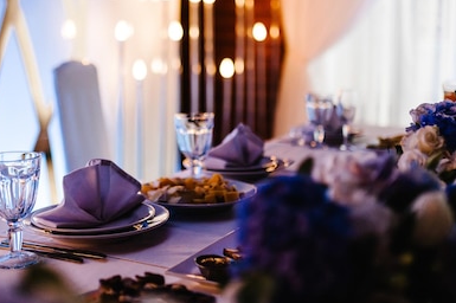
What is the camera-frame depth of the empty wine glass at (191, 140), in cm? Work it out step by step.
Opposite edges: (193, 113), (193, 176)
True size across the view ≈ 16.4 cm
Size in the image = 176 − 113 = 63 px
Focal length ≈ 670 px
Distance = focal length × true size ÷ size in the image = 670 × 16.4 ÷ 63 = 174.4 cm
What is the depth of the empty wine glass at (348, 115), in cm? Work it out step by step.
Opposite edges: (346, 89), (346, 149)
True size across the view ≈ 21.4 cm
Size in the image = 149 − 89 = 60 px
Distance = focal length × true size ÷ size in the image = 670 × 21.4 ÷ 60 = 239.0 cm
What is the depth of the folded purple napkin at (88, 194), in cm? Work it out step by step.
Opposite edges: (35, 224), (126, 172)
True size across the view ≈ 20.7 cm
Size in the image = √((126 − 35)² + (224 − 172)²) = 105 px
Distance = focal length × true size ÷ size in the image = 670 × 20.7 ÷ 105 = 132.1 cm
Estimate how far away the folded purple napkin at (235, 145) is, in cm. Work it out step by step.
Opposite edges: (210, 157), (246, 125)
True size across the view ≈ 13.8 cm
Size in the image = √((246 − 210)² + (157 − 125)²) = 48 px
Distance = focal length × true size ÷ size in the image = 670 × 13.8 ÷ 48 = 192.6 cm
